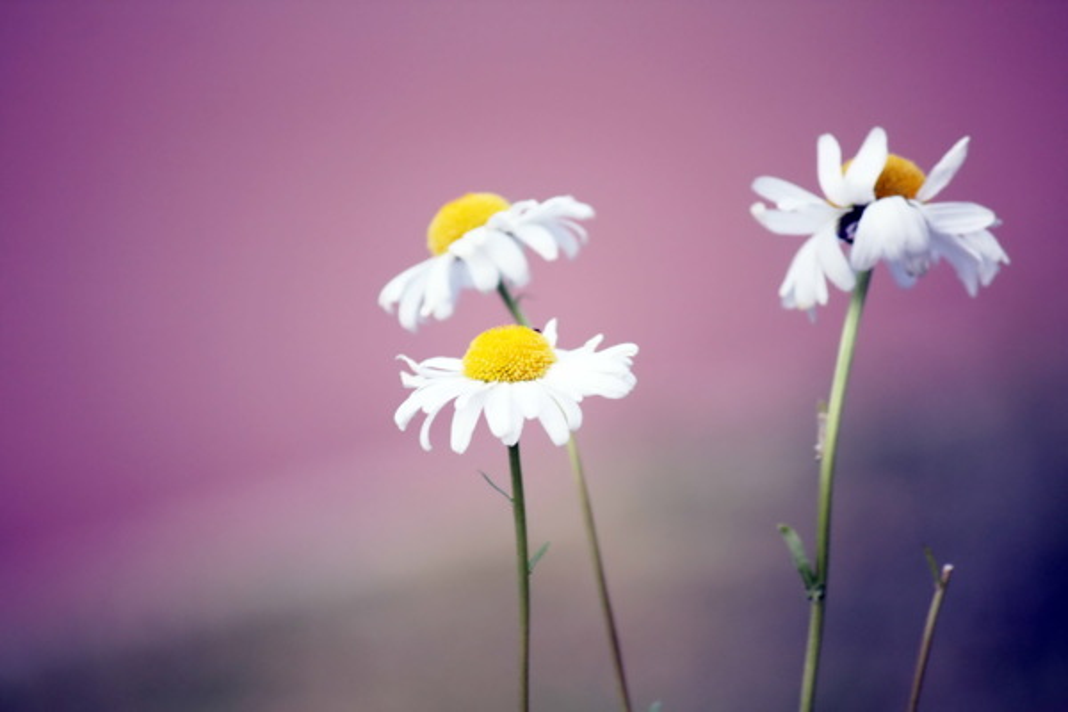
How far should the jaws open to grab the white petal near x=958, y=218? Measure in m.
0.006 m

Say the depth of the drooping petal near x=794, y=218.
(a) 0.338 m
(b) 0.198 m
b

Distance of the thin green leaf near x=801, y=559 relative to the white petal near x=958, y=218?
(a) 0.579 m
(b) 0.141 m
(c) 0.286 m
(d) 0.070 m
d

